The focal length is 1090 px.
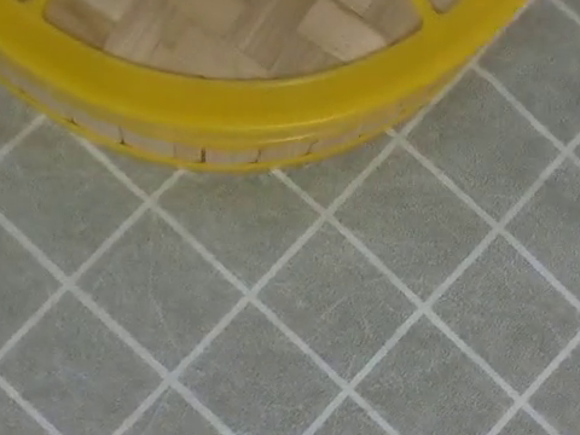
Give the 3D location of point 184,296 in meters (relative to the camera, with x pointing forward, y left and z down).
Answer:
(0.391, 0.038, 0.028)

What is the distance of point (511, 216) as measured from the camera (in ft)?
1.335

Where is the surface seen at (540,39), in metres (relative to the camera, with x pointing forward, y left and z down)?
(0.417, -0.094, -0.067)

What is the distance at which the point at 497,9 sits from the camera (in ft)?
1.095

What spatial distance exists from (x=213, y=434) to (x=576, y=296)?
0.142 m

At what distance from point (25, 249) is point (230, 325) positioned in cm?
7.8

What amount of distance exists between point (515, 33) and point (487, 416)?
0.143 m

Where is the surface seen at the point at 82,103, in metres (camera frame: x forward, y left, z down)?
(0.331, 0.063, -0.035)

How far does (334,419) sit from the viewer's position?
39.1 cm

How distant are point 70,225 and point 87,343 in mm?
43

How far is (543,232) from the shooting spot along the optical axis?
1.336 ft

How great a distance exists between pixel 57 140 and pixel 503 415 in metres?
0.189

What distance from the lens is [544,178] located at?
41.0 cm

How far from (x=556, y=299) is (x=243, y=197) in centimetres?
12.0

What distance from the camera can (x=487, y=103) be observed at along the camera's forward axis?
411mm

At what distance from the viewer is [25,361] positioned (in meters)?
0.382

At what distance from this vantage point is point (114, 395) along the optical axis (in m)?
0.384

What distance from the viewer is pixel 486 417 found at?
39.7cm
